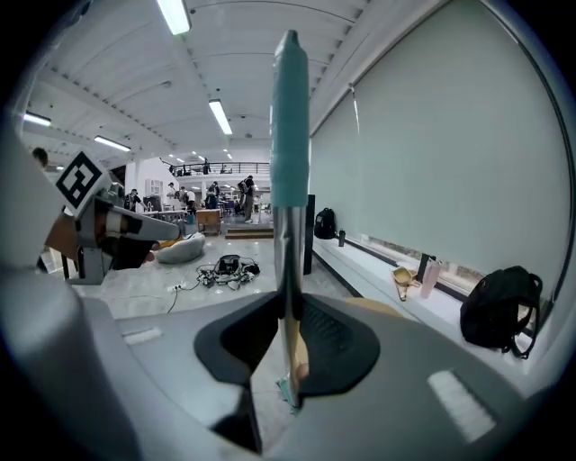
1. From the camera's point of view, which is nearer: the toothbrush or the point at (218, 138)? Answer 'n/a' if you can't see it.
n/a
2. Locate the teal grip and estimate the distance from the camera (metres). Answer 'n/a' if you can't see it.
(289, 135), 0.08 meters
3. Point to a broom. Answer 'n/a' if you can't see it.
n/a
